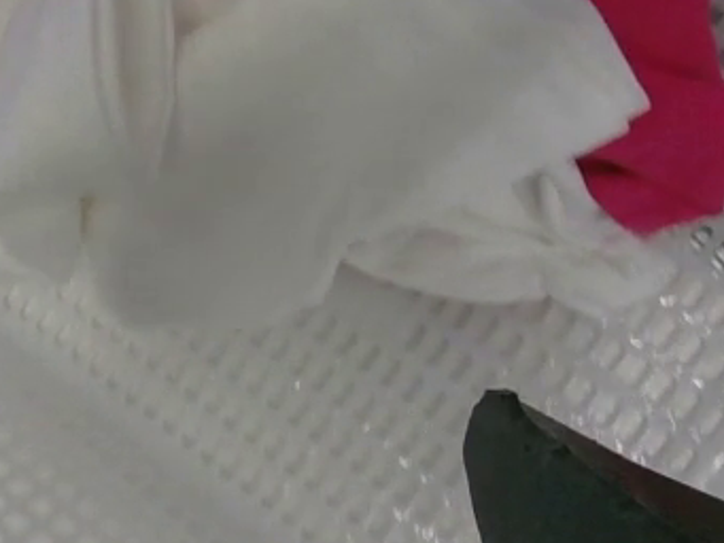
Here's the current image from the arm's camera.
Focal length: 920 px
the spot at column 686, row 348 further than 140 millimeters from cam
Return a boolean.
True

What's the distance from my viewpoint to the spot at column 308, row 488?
340 millimeters

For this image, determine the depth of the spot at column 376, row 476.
336 millimeters

